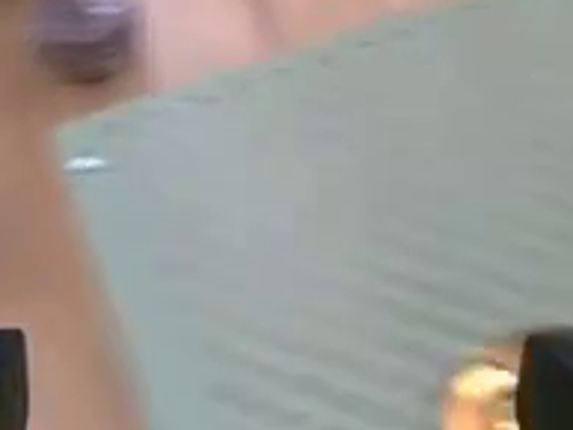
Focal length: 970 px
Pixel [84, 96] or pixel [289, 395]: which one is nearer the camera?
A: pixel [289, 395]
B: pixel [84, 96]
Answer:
A
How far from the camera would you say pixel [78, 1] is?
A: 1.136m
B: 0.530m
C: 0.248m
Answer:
B
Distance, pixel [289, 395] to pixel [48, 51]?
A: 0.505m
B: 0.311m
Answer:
B
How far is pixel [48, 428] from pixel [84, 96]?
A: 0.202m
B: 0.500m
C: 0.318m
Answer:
A
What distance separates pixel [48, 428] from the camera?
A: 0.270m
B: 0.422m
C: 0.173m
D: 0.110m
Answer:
B
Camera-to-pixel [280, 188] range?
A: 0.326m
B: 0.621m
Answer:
A
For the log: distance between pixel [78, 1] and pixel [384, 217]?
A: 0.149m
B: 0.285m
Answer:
B
